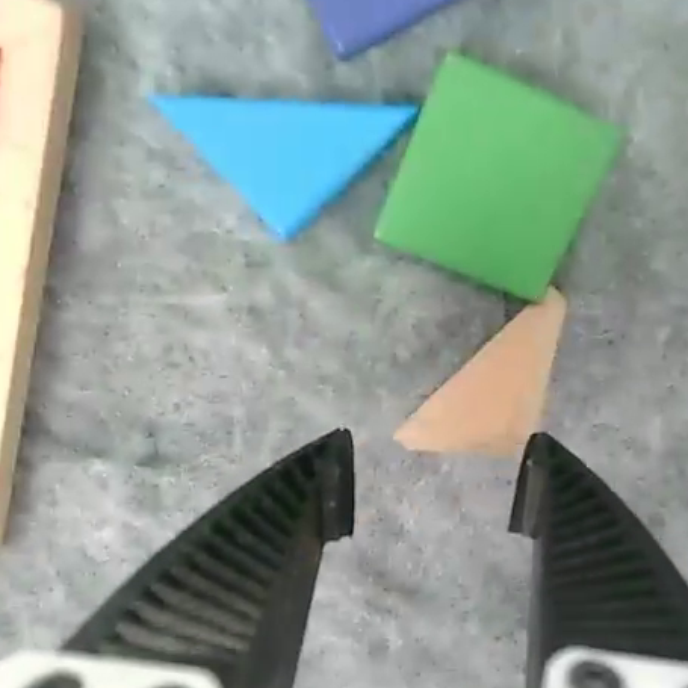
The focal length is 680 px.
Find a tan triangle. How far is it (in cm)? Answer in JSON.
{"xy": [492, 395], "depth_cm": 14.9}
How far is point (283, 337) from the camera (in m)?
0.146
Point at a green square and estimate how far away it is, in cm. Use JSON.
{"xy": [498, 171], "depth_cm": 12.7}
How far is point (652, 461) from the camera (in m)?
0.156
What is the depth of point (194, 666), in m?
0.076
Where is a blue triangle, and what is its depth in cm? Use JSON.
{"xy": [288, 147], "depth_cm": 12.3}
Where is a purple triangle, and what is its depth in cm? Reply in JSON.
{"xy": [377, 6], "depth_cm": 11.8}
